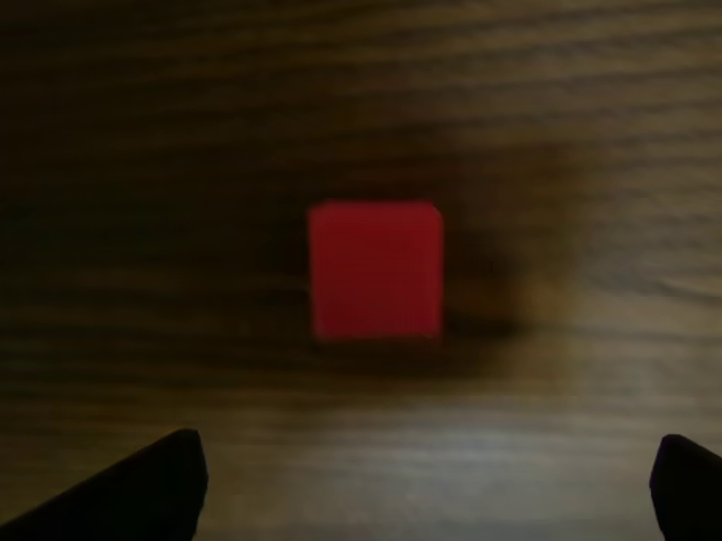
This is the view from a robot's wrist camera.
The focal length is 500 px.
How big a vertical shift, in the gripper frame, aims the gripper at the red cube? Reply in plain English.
It's 2.9 cm up.
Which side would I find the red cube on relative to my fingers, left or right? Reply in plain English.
For the red cube, it's left.
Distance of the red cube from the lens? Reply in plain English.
Roughly 10.7 cm from the viewpoint.
